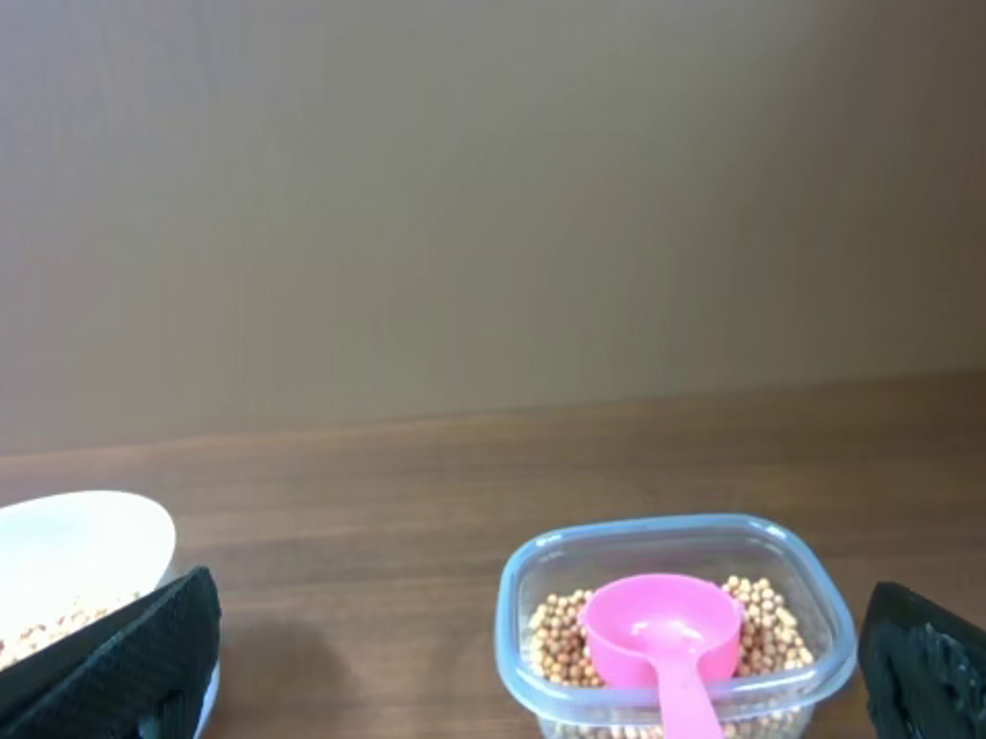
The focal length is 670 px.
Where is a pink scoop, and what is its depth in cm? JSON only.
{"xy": [660, 618], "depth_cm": 34.6}
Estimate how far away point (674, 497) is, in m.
0.508
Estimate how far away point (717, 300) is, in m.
0.626
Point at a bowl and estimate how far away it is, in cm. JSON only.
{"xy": [719, 545], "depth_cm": 36.3}
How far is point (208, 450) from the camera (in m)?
0.631
